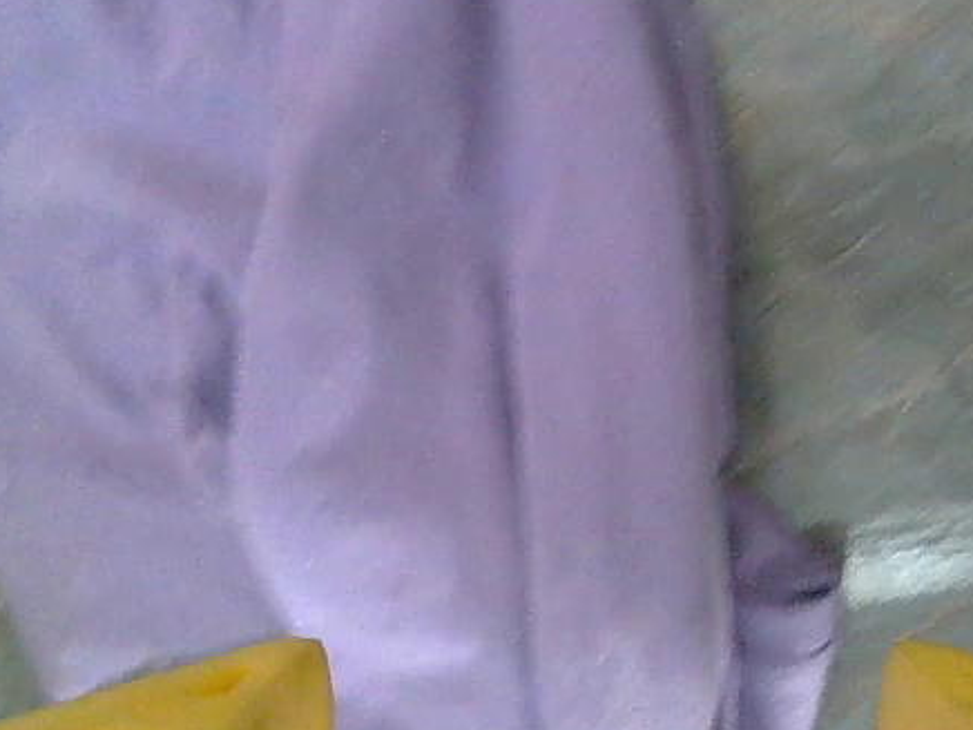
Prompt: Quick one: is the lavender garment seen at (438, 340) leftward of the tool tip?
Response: Yes.

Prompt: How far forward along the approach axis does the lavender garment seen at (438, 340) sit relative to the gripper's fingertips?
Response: 0.10 meters.

